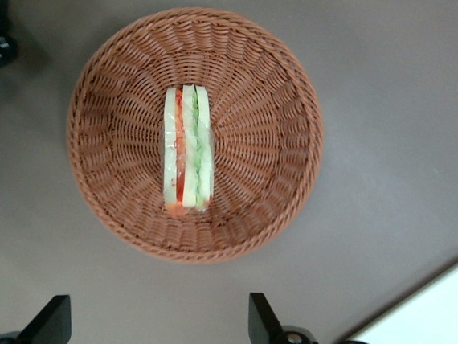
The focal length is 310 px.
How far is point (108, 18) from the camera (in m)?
0.376
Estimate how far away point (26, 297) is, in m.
0.482
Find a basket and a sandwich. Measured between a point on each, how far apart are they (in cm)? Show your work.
Basket: pixel (265, 122), depth ≈ 38.1 cm
Sandwich: pixel (187, 149), depth ≈ 31.6 cm
Gap across the image ≈ 10.0 cm
Depth gap = 38.1 − 31.6 = 6.5 cm
Total distance = √(gap across the image² + depth gap²) = √(10.0² + 6.5²) = 11.9 cm
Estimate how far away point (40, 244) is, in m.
0.457
